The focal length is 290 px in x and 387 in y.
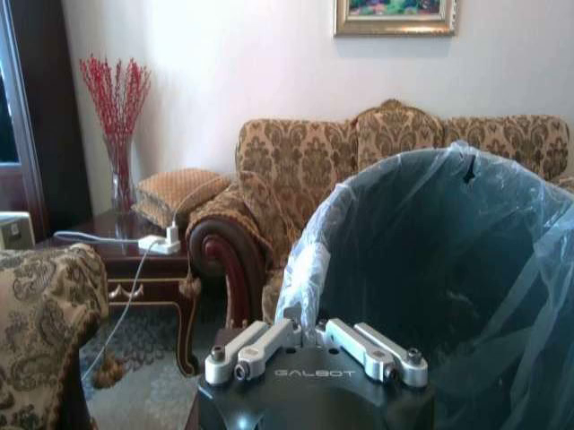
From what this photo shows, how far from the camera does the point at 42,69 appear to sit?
1.77 metres

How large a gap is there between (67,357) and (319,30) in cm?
189.9

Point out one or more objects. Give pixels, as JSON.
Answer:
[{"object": "white bag", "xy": [313, 260]}]

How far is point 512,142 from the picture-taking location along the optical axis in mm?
1752

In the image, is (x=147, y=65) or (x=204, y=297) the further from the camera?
(x=147, y=65)

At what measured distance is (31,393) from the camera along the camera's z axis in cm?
70.3

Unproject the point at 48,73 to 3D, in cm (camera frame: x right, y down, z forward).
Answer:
(-150.8, -66.9, 180.9)

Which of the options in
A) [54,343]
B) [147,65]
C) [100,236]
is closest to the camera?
[54,343]

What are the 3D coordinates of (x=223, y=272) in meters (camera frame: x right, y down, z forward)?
(-0.296, 0.186, 1.292)

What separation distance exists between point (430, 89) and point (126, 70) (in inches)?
82.47

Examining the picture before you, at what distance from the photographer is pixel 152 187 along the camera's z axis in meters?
1.69

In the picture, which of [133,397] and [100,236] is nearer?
[133,397]

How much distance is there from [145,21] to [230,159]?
88.8 centimetres

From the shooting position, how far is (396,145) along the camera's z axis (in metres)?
1.78

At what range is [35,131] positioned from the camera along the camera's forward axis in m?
1.71

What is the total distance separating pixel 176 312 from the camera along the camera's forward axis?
1.42 m

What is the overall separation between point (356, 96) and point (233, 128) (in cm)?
87.9

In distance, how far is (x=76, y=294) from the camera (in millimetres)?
789
